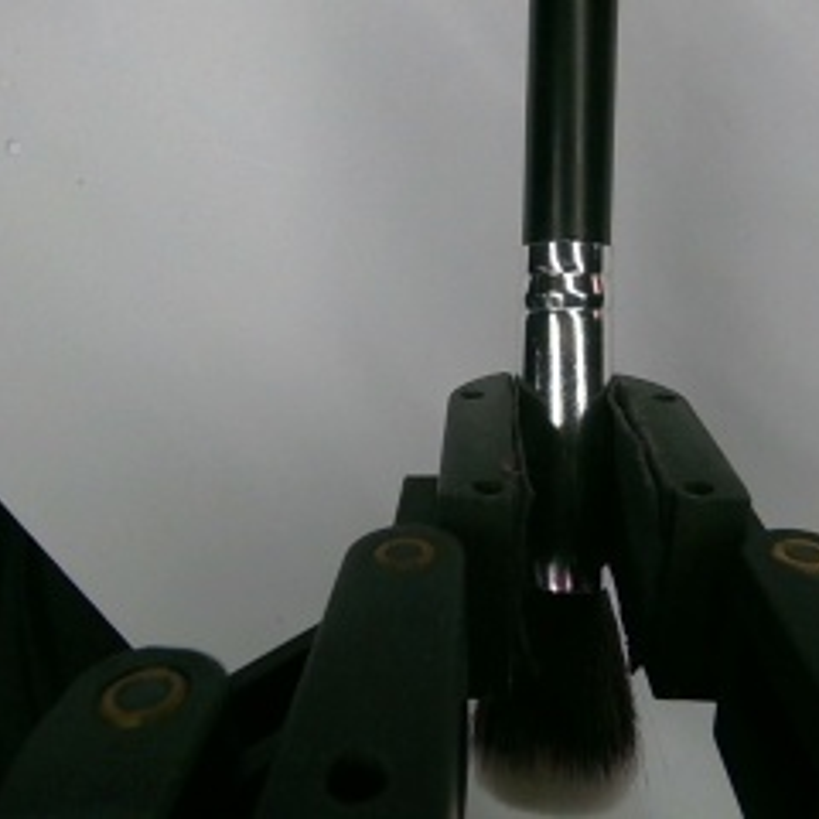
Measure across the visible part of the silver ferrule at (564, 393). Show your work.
True size ≈ 4.1 cm
Opposite edges: (564, 243), (564, 592)
Apparent size = 592 - 243 = 349 px
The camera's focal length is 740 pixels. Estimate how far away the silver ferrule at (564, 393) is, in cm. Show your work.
Distance from the camera = focal length · true size / apparent size = 740 · 4.1 / 349 = 8.7 cm
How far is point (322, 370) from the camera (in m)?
0.167
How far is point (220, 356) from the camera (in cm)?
16.7
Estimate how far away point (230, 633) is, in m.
0.170
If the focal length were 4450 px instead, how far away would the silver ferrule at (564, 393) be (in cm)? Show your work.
Distance from the camera = focal length · true size / apparent size = 4450 · 4.1 / 349 = 52.3 cm
